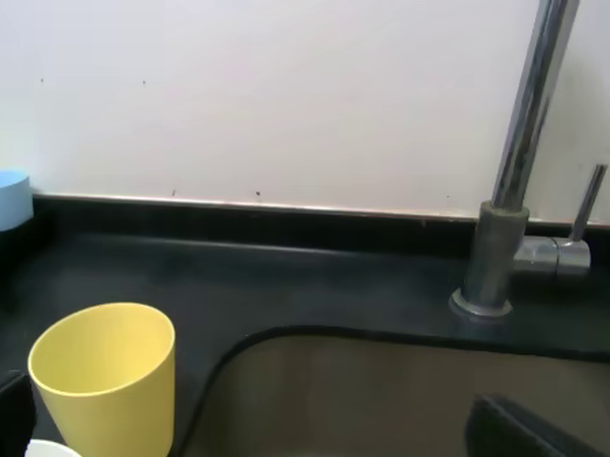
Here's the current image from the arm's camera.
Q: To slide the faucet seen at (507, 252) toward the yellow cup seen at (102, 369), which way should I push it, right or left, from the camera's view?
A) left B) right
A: A
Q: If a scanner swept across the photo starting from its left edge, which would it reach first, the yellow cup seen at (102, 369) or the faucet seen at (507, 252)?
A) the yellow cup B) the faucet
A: A
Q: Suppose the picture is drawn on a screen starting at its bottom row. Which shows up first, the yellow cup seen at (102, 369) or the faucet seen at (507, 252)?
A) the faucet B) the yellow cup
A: B
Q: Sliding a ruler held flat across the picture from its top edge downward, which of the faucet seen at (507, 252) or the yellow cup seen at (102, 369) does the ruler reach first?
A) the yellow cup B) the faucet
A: B
